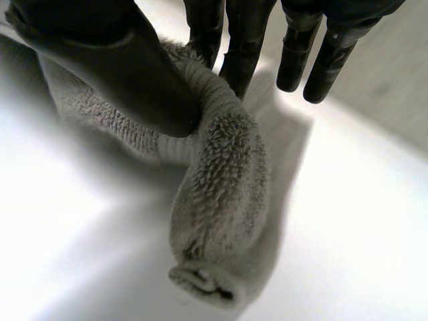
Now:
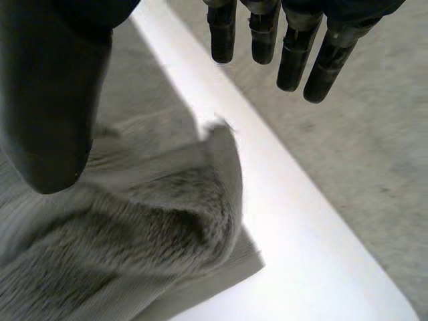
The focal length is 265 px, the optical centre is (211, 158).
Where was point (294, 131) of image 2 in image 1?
[365, 100]
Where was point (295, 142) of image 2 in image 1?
[369, 111]
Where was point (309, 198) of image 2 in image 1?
[408, 163]
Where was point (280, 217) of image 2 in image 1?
[397, 188]
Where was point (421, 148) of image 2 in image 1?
out of view
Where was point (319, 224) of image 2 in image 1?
out of view
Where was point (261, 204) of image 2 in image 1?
[374, 181]
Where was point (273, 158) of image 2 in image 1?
[357, 133]
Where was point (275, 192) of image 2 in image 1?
[377, 165]
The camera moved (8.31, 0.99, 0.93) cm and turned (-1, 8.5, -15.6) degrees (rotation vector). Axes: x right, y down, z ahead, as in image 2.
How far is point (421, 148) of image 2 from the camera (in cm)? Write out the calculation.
In image 1: out of view, so can't triangulate
Estimated depth ≈ 49.4 cm
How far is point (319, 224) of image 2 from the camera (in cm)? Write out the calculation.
In image 1: out of view, so can't triangulate
Estimated depth ≈ 48.1 cm
